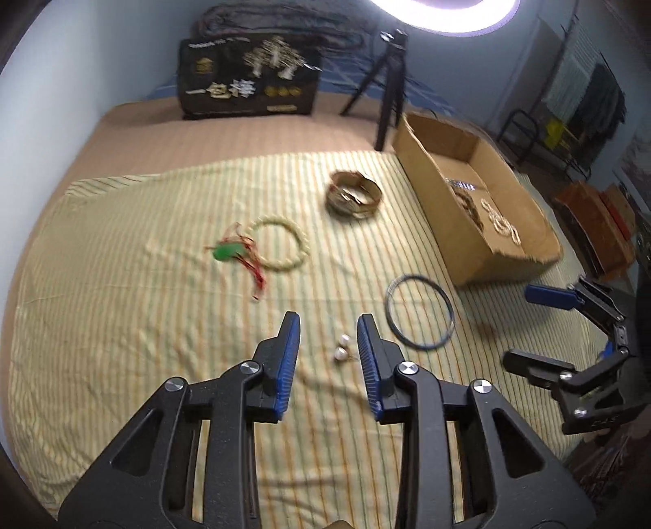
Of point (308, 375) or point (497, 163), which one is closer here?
point (308, 375)

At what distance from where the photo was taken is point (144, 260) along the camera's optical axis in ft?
0.587

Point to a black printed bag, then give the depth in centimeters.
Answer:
(248, 84), 31.1 centimeters

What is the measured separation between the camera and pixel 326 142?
0.333 metres

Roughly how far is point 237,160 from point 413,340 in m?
0.267

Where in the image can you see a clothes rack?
[570, 106]

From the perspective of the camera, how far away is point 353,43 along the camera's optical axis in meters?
0.776

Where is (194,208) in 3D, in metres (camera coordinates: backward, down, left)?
(-0.222, -0.047, 0.131)

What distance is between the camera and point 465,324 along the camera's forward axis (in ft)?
0.656

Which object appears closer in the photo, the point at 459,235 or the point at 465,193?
the point at 459,235

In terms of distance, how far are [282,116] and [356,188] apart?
21.0 centimetres

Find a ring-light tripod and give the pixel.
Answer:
[387,90]

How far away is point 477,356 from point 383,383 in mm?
169

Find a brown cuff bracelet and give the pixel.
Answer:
(354, 195)

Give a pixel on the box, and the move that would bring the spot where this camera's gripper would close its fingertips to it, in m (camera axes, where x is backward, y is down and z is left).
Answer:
(480,248), offset (-0.047, -0.041, -0.126)

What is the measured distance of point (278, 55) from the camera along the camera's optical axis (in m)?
0.287

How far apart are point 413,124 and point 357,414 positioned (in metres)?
0.372

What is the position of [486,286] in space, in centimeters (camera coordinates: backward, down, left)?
(-22.9, 3.2, -17.2)

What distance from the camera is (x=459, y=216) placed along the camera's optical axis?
198 millimetres

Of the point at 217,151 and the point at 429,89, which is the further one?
the point at 429,89

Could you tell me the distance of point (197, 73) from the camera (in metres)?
0.269

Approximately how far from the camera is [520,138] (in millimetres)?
1634
